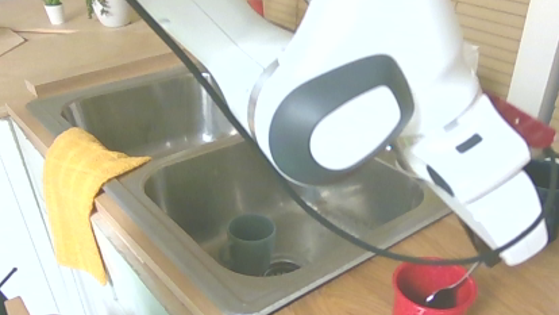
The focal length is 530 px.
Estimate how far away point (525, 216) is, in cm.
40.7
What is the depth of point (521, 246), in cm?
42.0
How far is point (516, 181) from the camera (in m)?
0.401
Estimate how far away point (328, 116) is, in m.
0.353
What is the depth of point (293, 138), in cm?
36.0
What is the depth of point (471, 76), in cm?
41.1
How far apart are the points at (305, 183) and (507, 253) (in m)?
0.172
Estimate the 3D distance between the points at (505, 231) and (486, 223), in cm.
1.8
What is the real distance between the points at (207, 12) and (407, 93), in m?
0.168
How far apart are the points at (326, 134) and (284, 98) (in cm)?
3.7
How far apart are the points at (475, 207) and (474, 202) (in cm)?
0.4
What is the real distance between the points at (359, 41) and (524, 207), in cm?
17.7
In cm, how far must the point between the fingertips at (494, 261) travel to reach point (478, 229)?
13.4
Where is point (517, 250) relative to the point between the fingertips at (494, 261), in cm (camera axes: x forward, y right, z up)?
-14.9, -3.8, 1.7
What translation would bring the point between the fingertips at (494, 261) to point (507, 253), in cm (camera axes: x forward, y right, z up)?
-14.9, -4.7, 1.5
